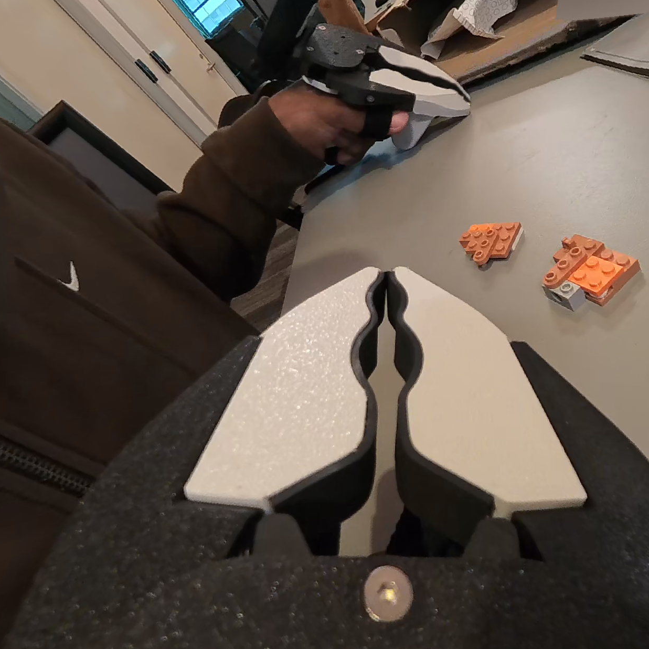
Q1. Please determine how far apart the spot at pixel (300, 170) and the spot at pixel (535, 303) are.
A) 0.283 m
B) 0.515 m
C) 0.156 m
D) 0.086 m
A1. A

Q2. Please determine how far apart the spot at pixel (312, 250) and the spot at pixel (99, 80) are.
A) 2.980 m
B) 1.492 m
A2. A

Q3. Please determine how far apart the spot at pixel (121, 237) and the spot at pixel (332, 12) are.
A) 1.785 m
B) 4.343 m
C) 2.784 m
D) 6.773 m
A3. C

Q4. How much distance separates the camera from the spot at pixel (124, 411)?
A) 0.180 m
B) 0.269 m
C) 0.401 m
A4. B

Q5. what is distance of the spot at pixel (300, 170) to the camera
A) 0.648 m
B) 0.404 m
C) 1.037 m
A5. B

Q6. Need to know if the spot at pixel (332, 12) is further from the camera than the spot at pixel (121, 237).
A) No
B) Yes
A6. B

